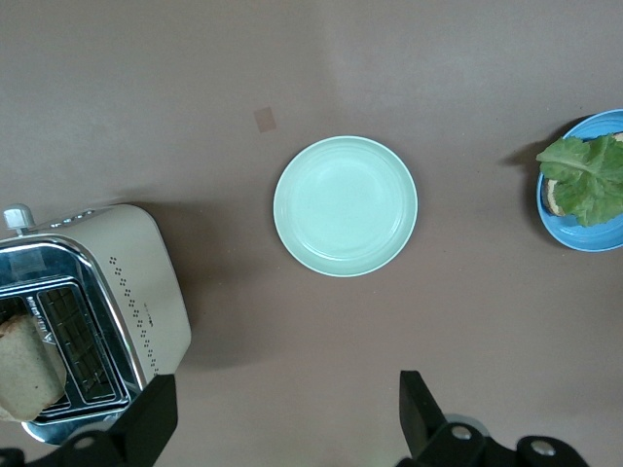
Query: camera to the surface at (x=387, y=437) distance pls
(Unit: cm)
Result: 66.3 centimeters, roughly.
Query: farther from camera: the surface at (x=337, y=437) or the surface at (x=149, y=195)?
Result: The surface at (x=337, y=437) sits farther back.
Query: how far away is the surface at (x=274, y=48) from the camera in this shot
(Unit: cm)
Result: Around 48.5 centimeters.
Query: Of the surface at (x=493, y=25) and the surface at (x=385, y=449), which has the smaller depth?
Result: The surface at (x=493, y=25), it seems.
